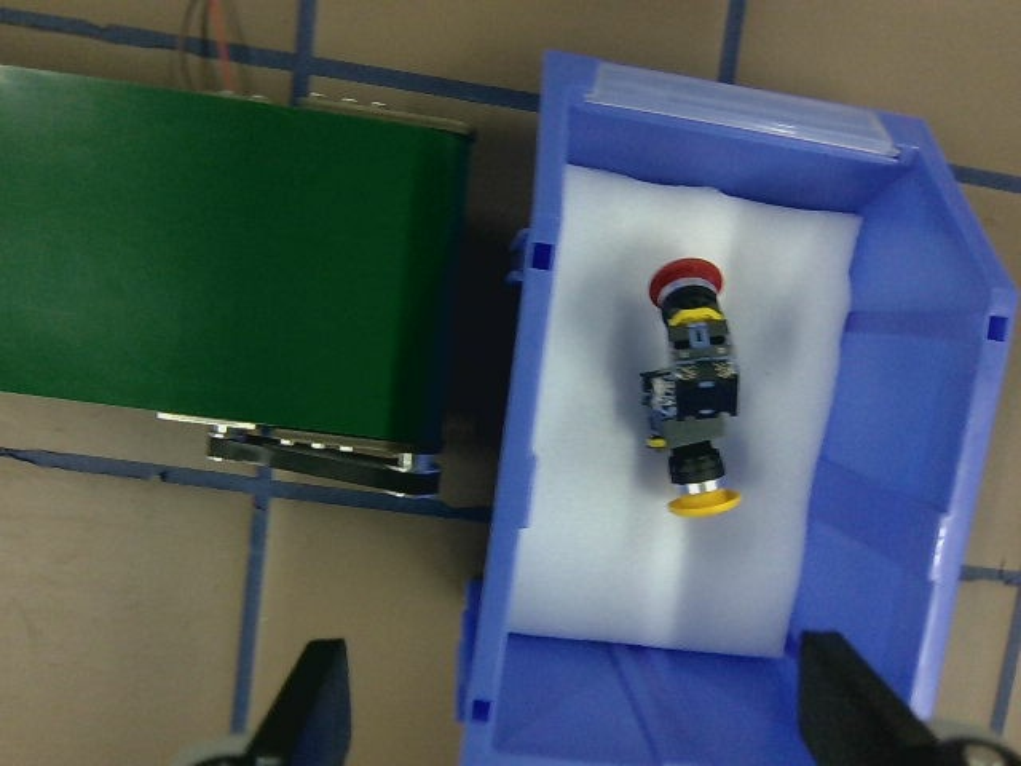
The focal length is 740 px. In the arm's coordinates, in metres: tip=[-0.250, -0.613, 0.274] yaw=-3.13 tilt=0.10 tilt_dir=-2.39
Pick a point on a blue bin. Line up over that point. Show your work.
Blue bin: at (922, 351)
Going straight down, the gripper lands at: (521, 516)
Gap right in the picture: about 0.193 m
Gap up in the picture: about 0.062 m
Picture right, in the arm's axes = (cos(yaw), sin(yaw)) = (cos(-3.13), sin(-3.13)) = (-1.000, -0.012)
Picture up, in the arm's axes = (-sin(yaw), cos(yaw)) = (0.012, -1.000)
Move = gap right * picture right + gap up * picture up = 0.193 * (-1.000, -0.012) + 0.062 * (0.012, -1.000) = (-0.192, -0.064) m
Target = tip + move = (-0.250, -0.613) + (-0.192, -0.064) = (-0.442, -0.677) m
Length of the move = sqrt((-0.192)^2 + (-0.064)^2) = 0.202 m
Lined up to begin with (within 0.02 m)? 0.202 >= 0.02, so no
